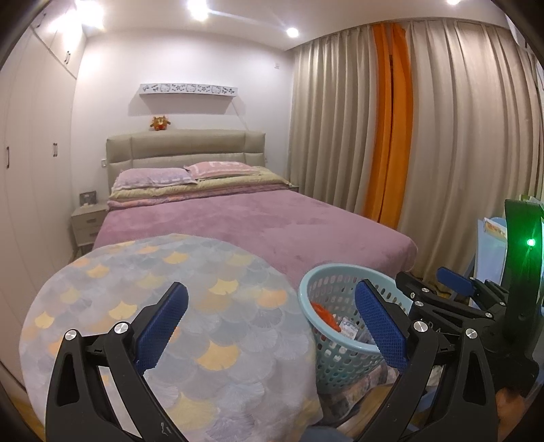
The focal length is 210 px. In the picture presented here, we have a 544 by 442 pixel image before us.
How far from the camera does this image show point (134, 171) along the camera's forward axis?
1498 mm

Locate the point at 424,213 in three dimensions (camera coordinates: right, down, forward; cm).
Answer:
(132.9, -10.2, 149.4)

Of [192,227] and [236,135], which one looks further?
[236,135]

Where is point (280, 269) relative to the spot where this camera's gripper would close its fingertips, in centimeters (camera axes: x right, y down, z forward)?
(3.0, 13.1, 65.2)

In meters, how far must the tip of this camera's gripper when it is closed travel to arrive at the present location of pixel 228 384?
0.183

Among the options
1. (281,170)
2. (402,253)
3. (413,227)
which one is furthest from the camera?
(281,170)

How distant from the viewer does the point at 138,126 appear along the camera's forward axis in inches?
70.68

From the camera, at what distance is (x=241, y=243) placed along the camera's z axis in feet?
3.145

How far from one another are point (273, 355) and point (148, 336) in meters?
0.228

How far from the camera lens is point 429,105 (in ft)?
3.899

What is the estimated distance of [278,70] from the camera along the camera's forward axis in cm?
244.8

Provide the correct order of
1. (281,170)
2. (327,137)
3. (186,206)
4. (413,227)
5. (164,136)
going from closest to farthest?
(186,206) < (413,227) < (164,136) < (327,137) < (281,170)

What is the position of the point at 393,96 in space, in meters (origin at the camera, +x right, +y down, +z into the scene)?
(1.157, -1.233, 1.484)

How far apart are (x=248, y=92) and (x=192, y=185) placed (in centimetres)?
161.3

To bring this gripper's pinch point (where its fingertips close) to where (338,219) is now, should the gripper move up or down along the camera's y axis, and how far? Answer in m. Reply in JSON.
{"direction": "up", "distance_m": 0.074}

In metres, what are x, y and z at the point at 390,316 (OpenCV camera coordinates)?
(0.055, 0.042, 0.080)

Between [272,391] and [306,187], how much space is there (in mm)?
2671

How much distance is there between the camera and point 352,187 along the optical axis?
2096 millimetres

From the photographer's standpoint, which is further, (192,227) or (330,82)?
(330,82)

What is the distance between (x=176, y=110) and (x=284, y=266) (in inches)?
87.30

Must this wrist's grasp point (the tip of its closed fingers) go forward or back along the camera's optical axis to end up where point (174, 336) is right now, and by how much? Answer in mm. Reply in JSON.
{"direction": "forward", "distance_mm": 123}

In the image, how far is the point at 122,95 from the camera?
1533mm

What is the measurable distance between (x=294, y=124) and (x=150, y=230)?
242.9cm

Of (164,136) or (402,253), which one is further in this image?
(164,136)

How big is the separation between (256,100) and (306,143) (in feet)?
2.958

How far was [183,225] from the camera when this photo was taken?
111.0cm

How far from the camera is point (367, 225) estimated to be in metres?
1.299
